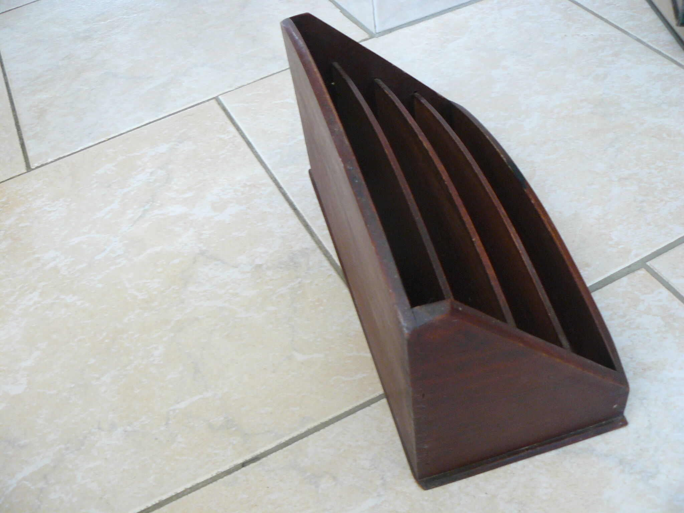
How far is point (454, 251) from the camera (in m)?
0.43
